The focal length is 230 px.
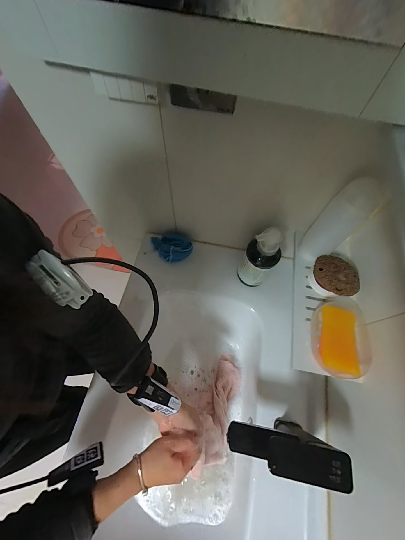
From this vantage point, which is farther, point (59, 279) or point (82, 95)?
point (82, 95)

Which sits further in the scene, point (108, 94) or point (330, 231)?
point (330, 231)

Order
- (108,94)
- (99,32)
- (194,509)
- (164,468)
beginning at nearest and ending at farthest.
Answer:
(99,32)
(108,94)
(164,468)
(194,509)

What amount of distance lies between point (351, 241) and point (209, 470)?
57.1cm

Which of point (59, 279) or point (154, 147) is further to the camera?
point (154, 147)

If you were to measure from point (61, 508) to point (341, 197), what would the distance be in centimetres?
59.3

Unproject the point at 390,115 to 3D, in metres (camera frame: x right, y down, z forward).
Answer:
(0.194, -0.160, 0.235)

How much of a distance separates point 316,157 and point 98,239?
1.349 meters

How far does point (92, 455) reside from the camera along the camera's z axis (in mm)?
329

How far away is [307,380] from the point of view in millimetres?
480

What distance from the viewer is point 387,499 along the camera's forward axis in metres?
0.343

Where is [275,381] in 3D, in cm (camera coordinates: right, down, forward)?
(16.0, 24.5, 49.8)

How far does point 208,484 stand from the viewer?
473 mm

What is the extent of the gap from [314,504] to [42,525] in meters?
0.413

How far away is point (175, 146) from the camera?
0.379 m

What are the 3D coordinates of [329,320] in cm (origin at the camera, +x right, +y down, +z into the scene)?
(21.7, 8.6, 38.8)

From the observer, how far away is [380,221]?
41.8cm

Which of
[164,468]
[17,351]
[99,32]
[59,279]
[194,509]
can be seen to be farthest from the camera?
[194,509]

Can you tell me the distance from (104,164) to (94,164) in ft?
0.064

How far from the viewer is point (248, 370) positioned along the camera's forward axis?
0.585 meters

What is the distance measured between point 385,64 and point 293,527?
25.38 inches

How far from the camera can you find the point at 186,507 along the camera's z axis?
0.459 metres

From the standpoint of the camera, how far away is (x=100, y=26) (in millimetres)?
218
